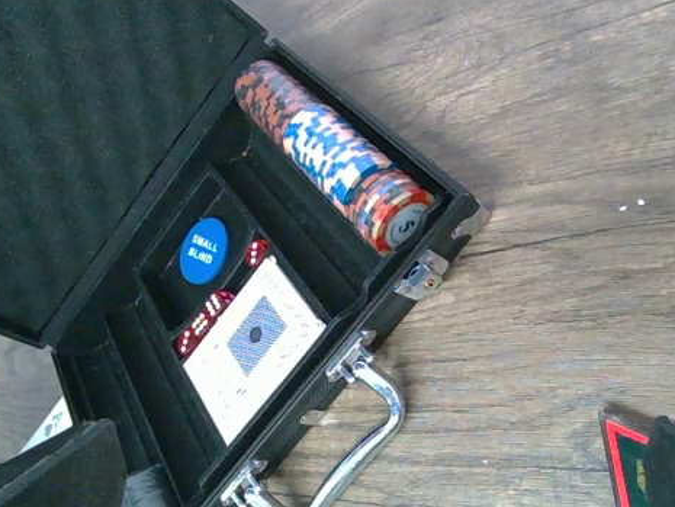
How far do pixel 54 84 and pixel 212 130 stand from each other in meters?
0.105

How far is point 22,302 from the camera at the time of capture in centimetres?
44.1

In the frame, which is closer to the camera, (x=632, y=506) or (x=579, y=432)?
(x=632, y=506)

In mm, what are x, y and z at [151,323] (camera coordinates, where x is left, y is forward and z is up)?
(135, 421, -51)

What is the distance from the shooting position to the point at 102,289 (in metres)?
0.432

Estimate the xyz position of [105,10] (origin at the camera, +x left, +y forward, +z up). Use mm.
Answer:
(149, 369, 156)

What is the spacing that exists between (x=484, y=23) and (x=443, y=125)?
0.066m

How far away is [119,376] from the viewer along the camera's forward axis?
0.423 meters

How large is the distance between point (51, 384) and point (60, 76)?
0.266 meters

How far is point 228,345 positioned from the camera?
33.8 centimetres

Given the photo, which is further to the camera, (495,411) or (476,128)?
(476,128)

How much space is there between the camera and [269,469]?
32.1cm

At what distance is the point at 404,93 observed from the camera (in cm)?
34.7

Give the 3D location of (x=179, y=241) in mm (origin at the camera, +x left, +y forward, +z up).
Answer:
(116, 425, 9)

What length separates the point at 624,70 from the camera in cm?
26.5

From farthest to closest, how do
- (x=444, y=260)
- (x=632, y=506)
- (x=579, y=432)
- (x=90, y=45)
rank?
(x=90, y=45)
(x=444, y=260)
(x=579, y=432)
(x=632, y=506)

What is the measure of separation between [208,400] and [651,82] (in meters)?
0.290

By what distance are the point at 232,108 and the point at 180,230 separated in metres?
0.098

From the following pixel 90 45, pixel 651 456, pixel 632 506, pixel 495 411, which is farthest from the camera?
pixel 90 45

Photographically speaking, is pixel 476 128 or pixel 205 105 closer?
pixel 476 128

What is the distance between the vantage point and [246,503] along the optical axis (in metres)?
0.305

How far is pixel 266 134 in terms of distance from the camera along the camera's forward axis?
36.3 centimetres

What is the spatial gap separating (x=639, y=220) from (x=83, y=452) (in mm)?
237
